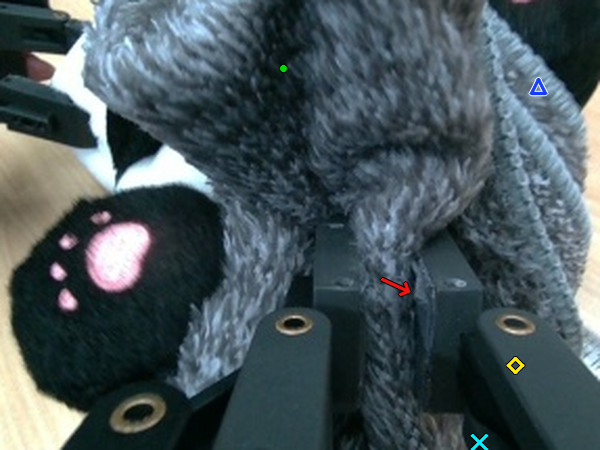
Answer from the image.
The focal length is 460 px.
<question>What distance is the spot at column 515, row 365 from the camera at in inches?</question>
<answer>2.3 in</answer>
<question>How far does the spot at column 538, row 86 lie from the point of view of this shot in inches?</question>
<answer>3.6 in</answer>
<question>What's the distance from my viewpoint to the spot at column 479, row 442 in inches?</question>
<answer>2.5 in</answer>
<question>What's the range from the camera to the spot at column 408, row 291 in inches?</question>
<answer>3.3 in</answer>
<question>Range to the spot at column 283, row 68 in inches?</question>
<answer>4.0 in</answer>
